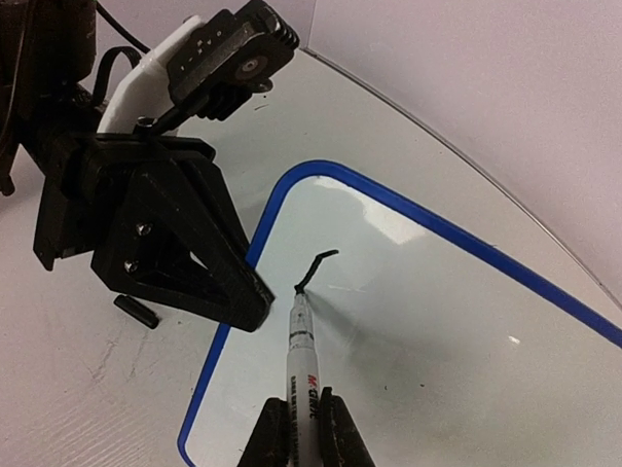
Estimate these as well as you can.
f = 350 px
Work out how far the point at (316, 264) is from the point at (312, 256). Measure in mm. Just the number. 4
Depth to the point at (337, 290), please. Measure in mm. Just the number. 139
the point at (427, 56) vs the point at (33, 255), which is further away point at (427, 56)
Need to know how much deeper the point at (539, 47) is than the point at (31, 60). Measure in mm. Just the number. 228
